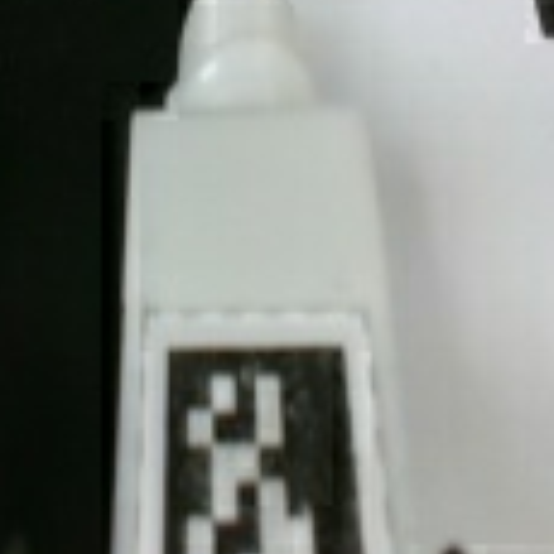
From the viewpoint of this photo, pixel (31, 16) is 6 in away.
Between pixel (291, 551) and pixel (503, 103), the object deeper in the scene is pixel (503, 103).
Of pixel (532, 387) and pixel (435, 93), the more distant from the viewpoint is pixel (435, 93).
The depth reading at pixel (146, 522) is 3 in.
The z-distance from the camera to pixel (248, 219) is 4 in.
